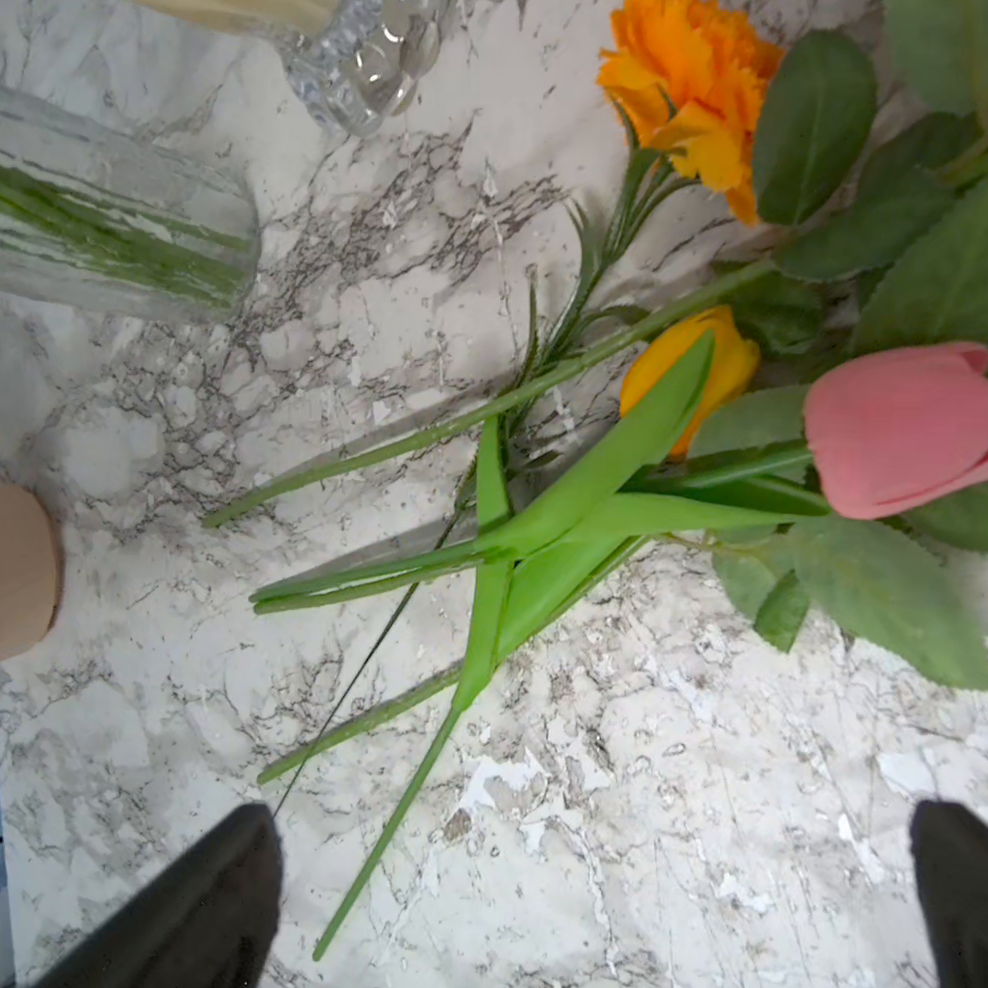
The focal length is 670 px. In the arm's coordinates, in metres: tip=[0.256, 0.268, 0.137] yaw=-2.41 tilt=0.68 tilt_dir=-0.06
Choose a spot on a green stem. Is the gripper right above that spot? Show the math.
Green stem: pixel (756, 269)
Going straight down, the gripper lands at: (788, 649)
Offset right in the picture ≈ -0.004 m
Offset up in the picture ≈ 0.105 m
Picture right, in the arm's axes = (cos(yaw), sin(yaw)) = (cos(-2.41), sin(-2.41)) = (-0.744, -0.668)
Picture up, in the arm's axes = (-sin(yaw), cos(yaw)) = (0.668, -0.744)
Move = offset right × picture right + offset up × picture up = -0.004 × (-0.744, -0.668) + 0.105 × (0.668, -0.744) = (0.073, -0.075) m
Goal = tip + move = (0.256, 0.268) + (0.073, -0.075) = (0.329, 0.193) m
Distance to move = √(0.073² + (-0.075)²) = 0.105 m
Lined up (within 0.02 m)? 0.105 ≥ 0.02, so no
